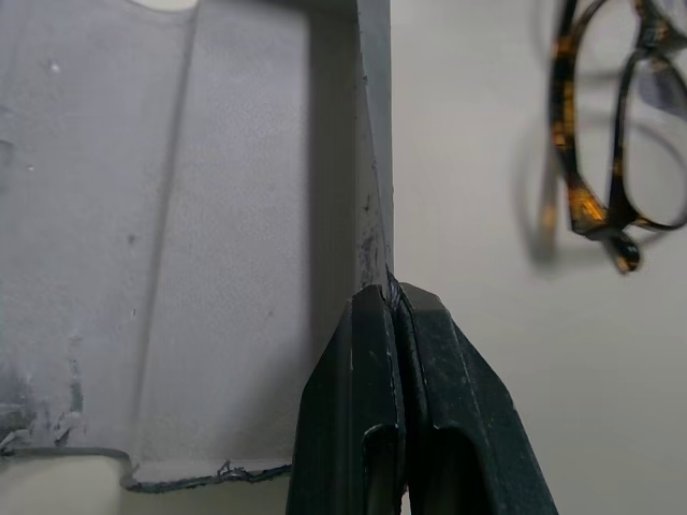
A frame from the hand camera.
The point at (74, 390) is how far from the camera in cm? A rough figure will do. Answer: 11 cm.
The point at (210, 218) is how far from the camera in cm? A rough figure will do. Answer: 12 cm.
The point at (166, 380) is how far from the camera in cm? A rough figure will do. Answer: 11 cm.
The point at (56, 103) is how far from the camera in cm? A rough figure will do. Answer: 13 cm.
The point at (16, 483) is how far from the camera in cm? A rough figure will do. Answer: 10 cm.
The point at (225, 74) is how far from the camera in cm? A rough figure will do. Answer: 14 cm.
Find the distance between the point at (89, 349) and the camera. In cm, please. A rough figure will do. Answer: 11 cm.
